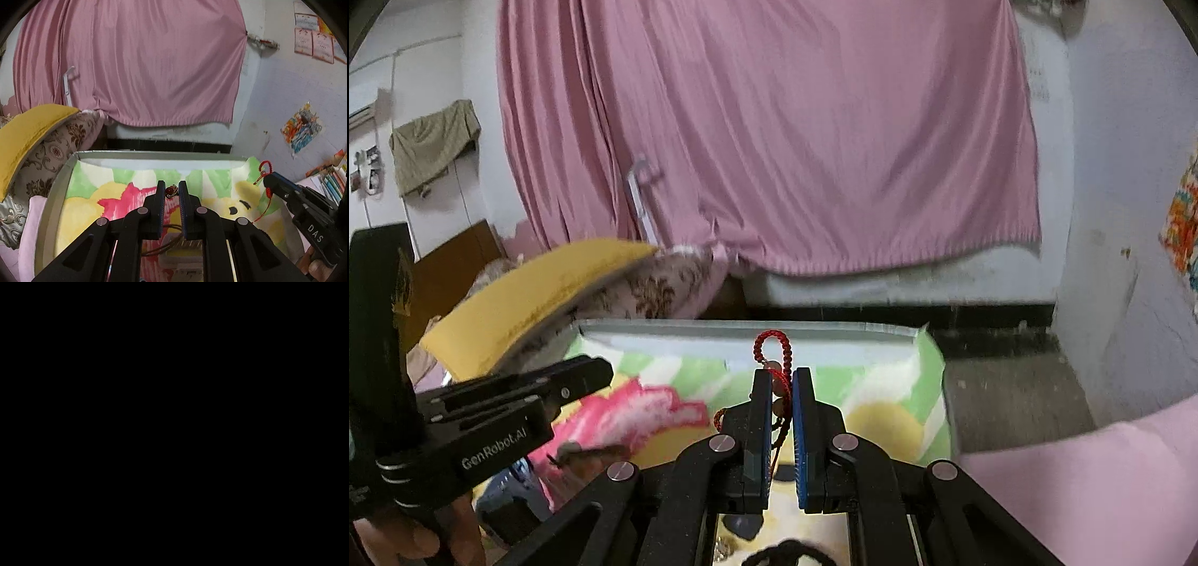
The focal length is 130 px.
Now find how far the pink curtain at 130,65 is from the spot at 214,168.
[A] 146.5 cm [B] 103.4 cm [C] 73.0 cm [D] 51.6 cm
[B]
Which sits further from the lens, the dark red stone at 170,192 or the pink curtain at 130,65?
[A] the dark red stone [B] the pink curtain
[B]
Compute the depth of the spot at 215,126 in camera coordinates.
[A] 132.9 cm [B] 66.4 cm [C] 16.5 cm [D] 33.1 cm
[A]
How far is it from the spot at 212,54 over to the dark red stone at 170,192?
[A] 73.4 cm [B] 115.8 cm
[B]
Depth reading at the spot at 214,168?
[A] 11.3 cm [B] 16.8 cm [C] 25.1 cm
[C]
